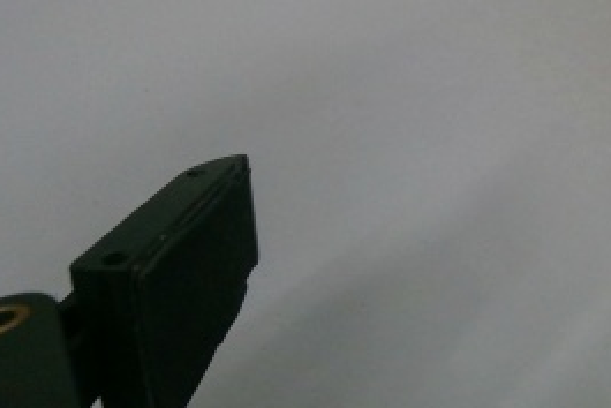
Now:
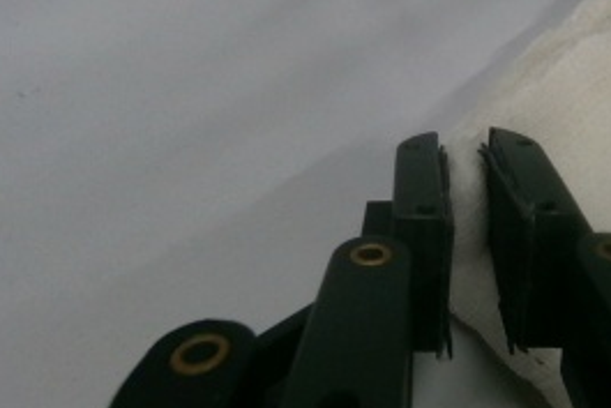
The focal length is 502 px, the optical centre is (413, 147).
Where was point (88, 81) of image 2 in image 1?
out of view
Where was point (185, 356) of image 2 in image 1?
on the gripper
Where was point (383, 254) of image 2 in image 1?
on the gripper
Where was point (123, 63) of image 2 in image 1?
out of view
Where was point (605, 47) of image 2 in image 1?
out of view
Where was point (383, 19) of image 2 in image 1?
out of view
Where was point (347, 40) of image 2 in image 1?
out of view
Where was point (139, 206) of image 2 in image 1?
out of view
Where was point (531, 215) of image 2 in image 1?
on the gripper
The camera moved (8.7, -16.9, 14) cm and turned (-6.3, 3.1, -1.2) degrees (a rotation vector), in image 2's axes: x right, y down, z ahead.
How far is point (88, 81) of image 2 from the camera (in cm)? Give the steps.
Same point in image 1: out of view, so can't triangulate
Depth ≈ 11.7 cm
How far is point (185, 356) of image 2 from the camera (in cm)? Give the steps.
Same point in image 1: it moves with the camera, so can't triangulate
Depth ≈ 5.7 cm
